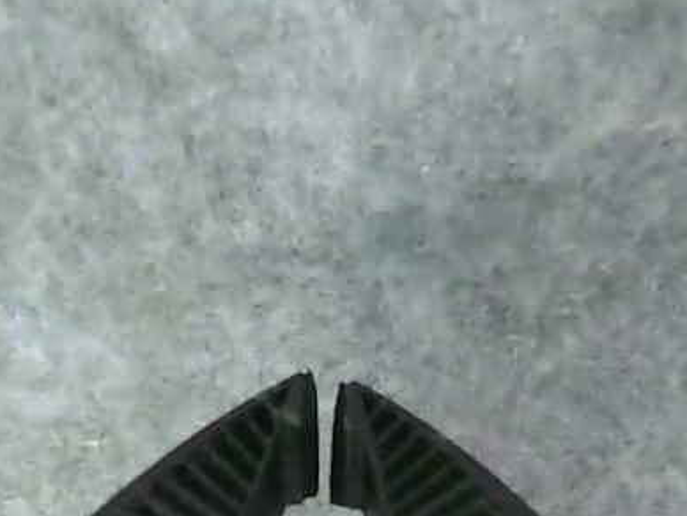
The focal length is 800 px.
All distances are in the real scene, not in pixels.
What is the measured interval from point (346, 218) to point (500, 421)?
0.048 metres

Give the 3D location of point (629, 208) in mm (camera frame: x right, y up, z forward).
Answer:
(51, 9, 140)

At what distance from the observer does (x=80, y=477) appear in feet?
0.497

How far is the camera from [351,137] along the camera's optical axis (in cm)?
14.0

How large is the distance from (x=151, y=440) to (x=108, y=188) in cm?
4.7

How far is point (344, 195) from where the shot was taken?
0.465 ft

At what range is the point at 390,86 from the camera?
0.139 meters

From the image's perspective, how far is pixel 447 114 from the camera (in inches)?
5.49

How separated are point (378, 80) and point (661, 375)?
7.5cm

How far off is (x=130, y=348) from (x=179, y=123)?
41mm

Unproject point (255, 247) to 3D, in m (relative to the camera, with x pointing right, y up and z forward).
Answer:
(-0.016, 0.002, 0.143)

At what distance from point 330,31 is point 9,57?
0.177ft

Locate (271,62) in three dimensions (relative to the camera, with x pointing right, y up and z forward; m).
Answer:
(-0.012, 0.033, 0.139)

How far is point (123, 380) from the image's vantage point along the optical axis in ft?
0.481

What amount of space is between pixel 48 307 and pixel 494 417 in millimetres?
83

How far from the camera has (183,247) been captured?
0.468 ft

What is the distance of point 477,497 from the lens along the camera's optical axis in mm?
101

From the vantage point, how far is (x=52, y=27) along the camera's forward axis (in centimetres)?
13.8
